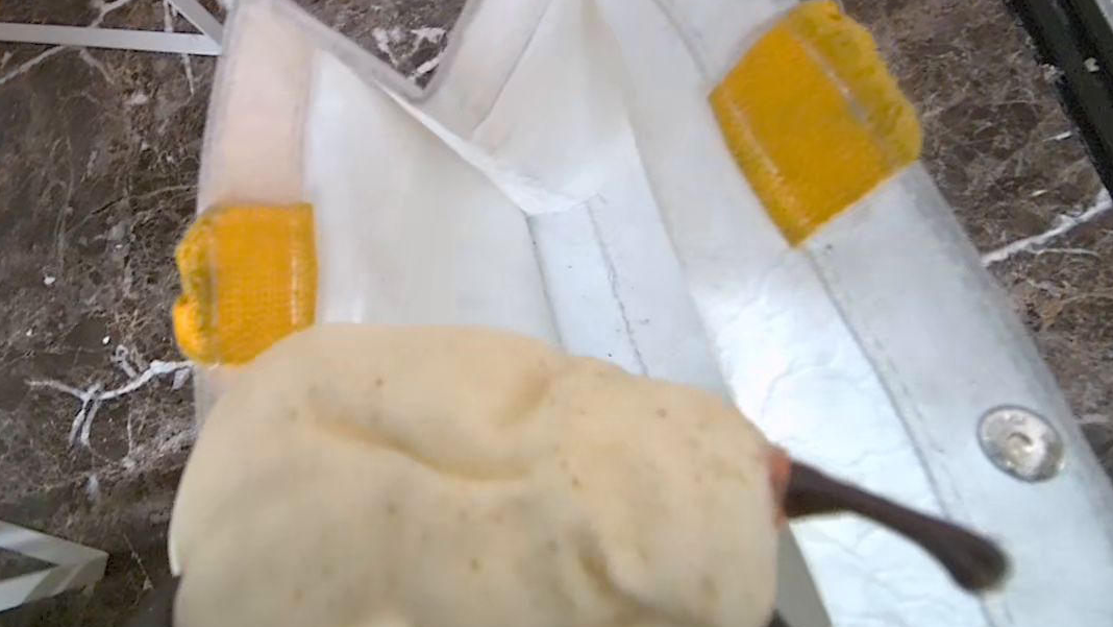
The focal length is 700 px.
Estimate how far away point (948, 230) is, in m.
0.14
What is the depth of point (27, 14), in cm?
47.8
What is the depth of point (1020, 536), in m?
0.13
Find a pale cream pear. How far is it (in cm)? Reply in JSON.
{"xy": [462, 521], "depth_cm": 7.1}
